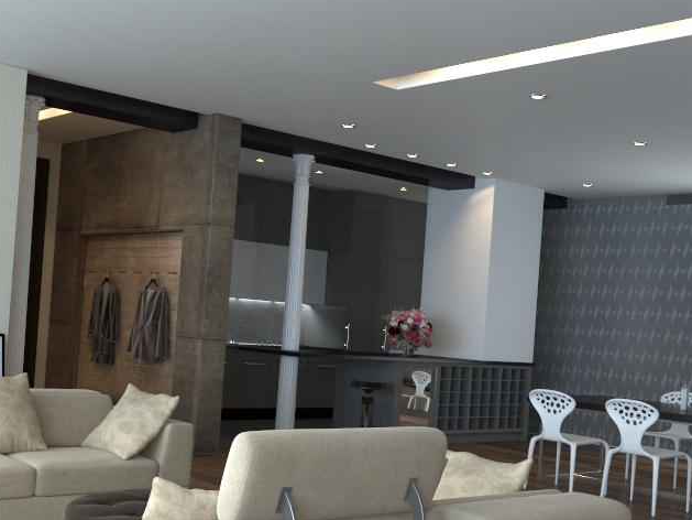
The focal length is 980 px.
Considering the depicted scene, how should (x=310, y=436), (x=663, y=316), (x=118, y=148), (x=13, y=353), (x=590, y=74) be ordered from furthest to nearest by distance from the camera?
1. (x=663, y=316)
2. (x=118, y=148)
3. (x=13, y=353)
4. (x=590, y=74)
5. (x=310, y=436)

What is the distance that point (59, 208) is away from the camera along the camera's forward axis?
10575 millimetres

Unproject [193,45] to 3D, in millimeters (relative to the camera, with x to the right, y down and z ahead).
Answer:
(-1009, -1407, 6448)

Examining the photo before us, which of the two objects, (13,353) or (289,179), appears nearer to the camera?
(13,353)

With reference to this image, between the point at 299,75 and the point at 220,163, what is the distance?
173 centimetres

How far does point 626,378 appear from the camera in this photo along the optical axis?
11.8 meters

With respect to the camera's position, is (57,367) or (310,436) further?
(57,367)

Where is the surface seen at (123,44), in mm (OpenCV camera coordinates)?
(-1486, -1436, 6508)

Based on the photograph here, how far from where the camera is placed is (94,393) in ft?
20.0

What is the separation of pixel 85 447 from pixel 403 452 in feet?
11.0

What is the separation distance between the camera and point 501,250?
1128cm

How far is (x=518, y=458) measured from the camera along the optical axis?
32.7ft

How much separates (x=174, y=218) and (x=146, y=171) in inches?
28.3

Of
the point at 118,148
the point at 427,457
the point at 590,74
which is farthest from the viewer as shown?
the point at 118,148

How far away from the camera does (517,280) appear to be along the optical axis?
11492mm

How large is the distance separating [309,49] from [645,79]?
2245mm

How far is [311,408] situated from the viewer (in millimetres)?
12342

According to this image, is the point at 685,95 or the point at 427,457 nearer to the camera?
the point at 427,457

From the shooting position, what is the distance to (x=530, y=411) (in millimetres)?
12711

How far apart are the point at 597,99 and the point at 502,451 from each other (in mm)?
4538

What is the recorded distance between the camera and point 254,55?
6.61m

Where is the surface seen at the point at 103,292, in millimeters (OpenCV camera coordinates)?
(-2480, 330, 9851)

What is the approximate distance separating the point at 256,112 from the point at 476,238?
3.79 m
